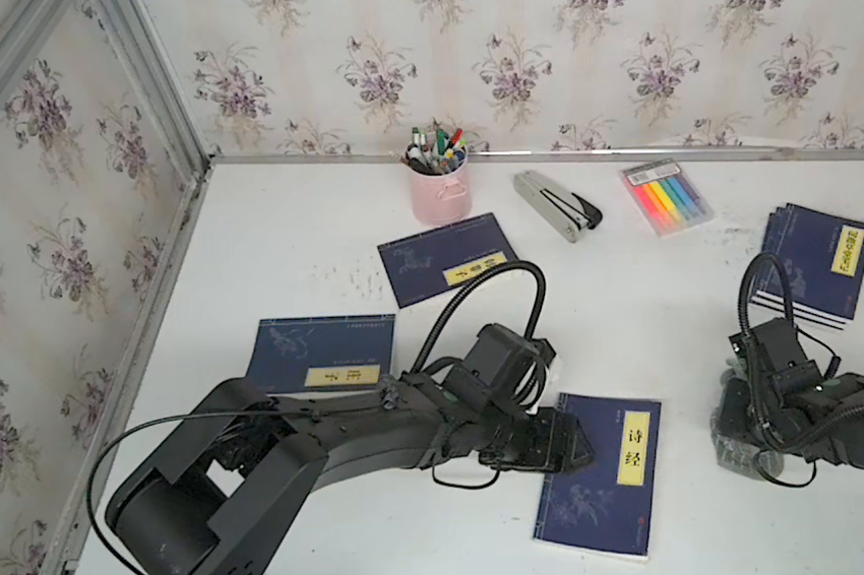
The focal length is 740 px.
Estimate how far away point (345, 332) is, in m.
1.015
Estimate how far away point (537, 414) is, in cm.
81.4
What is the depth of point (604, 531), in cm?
83.3
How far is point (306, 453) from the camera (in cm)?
47.4
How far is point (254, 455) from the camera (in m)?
0.511
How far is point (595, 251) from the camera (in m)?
1.129
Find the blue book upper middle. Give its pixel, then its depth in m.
(825, 253), 1.082 m
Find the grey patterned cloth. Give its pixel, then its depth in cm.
(735, 455), 90.1 cm
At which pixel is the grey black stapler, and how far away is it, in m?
(569, 220), 1.120 m
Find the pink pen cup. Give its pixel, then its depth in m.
(440, 202), 1.081 m
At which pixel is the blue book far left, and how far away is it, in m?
(299, 356), 0.984 m
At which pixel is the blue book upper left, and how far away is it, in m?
(425, 265), 1.086 m
